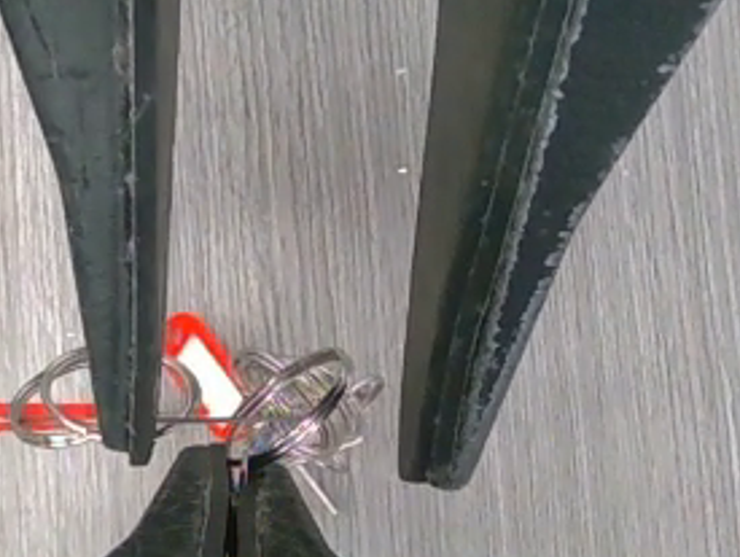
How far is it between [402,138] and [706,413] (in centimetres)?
14.0

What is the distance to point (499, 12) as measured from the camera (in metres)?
0.112

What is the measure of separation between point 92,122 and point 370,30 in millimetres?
281

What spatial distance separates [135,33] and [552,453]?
0.956 ft

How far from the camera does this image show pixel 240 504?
119mm

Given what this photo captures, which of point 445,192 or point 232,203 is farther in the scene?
point 232,203

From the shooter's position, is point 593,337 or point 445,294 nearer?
point 445,294

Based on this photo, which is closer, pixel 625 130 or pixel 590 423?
pixel 625 130

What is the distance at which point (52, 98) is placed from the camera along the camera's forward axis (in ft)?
0.318

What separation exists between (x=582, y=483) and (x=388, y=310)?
8.8cm

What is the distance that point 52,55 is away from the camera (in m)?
0.095

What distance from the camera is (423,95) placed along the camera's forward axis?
1.213ft

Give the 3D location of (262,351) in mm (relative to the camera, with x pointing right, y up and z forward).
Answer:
(-36, -24, 349)

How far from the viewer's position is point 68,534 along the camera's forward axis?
1.089 ft

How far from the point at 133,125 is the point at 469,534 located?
279 millimetres

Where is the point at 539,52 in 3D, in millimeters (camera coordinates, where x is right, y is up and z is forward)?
(15, 20, 100)

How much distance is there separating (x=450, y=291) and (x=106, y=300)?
1.47 inches

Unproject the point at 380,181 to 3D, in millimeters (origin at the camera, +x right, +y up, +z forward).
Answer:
(3, 32, 364)

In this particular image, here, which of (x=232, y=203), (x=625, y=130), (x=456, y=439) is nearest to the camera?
(x=625, y=130)

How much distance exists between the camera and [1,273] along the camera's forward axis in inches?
13.32

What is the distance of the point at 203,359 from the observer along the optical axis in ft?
1.115

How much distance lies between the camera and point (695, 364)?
1.229ft

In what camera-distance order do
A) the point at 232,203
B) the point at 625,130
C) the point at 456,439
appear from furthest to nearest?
1. the point at 232,203
2. the point at 456,439
3. the point at 625,130
